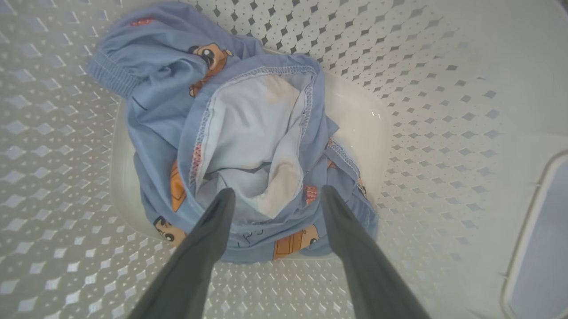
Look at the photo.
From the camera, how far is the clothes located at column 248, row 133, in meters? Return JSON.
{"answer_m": 0.127}
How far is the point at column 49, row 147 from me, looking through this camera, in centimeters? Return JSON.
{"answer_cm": 10.7}
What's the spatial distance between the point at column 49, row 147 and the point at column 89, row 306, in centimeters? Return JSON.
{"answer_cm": 8.5}
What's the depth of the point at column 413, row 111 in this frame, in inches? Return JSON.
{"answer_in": 6.9}
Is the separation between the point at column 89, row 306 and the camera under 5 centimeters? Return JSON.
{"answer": false}
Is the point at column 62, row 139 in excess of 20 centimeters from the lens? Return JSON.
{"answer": false}
